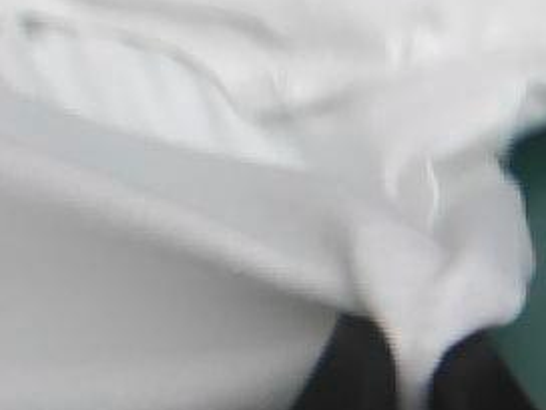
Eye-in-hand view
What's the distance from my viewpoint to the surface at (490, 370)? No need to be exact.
Approximately 0.10 m.
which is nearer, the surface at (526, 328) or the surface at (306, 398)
The surface at (306, 398).
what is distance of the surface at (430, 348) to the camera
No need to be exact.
Approximately 0.11 m.
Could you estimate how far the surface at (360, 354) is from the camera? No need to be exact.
Approximately 0.10 m.
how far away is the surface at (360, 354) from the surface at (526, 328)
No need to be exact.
Approximately 0.34 m.
